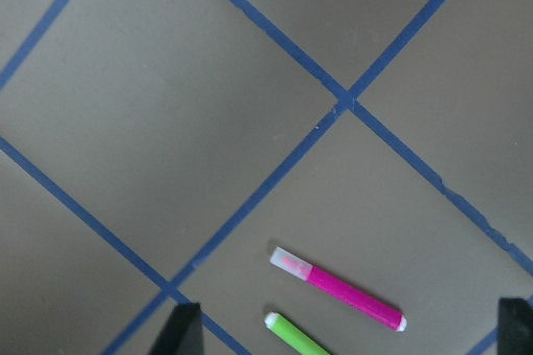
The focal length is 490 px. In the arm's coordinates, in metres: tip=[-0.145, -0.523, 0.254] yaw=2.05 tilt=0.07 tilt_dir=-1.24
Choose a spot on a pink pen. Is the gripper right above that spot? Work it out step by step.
Pink pen: at (370, 306)
Going straight down, the gripper lands at: (346, 172)
Error right in the image ≈ 0.019 m
Error up in the image ≈ -0.118 m
Image right, in the arm's axes = (cos(yaw), sin(yaw)) = (cos(2.05), sin(2.05)) = (-0.461, 0.887)
Image up, in the arm's axes = (-sin(yaw), cos(yaw)) = (-0.887, -0.461)
Move = error right × image right + error up × image up = 0.019 × (-0.461, 0.887) + (-0.118) × (-0.887, -0.461) = (0.096, 0.071) m
New position = tip + move = (-0.145, -0.523) + (0.096, 0.071) = (-0.049, -0.452) m
Length of the move = √(0.096² + 0.071²) = 0.119 m
Lined up (within 0.02 m)? 0.119 ≥ 0.02, so no
